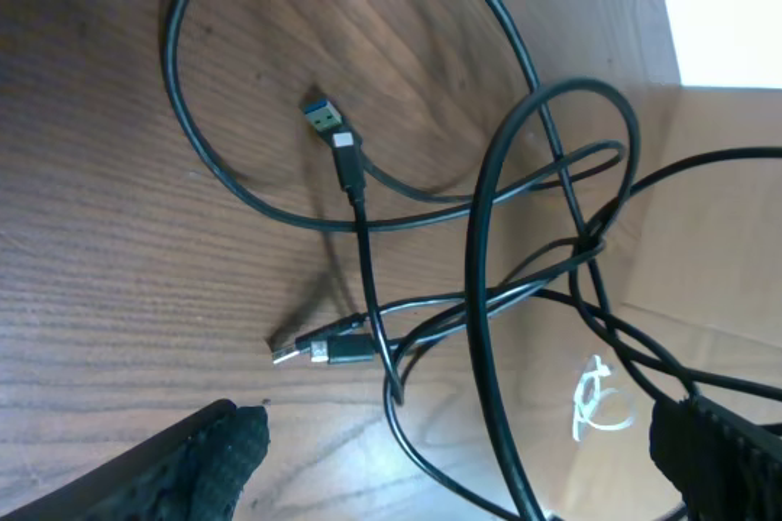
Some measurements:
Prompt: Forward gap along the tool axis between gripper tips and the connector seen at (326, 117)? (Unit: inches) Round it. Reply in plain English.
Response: The forward offset of the connector seen at (326, 117) from the gripper's fingertips along the gripper's axis is 6 inches.

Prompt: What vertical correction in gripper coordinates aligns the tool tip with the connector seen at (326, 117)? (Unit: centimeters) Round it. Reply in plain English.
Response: The up/down move of the end effector in its own frame that lines it up with the connector seen at (326, 117) is 4 centimeters up.

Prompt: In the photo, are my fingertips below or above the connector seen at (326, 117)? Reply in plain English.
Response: The fingertips appear below the connector seen at (326, 117) in the photo.

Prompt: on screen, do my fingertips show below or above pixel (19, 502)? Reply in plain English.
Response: In the 2D image, the fingertips are above pixel (19, 502).

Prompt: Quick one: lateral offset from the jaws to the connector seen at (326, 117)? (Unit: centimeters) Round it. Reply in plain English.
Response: Seen from the wrist camera, the connector seen at (326, 117) is offset from the fingertips by 6 centimeters to the left.

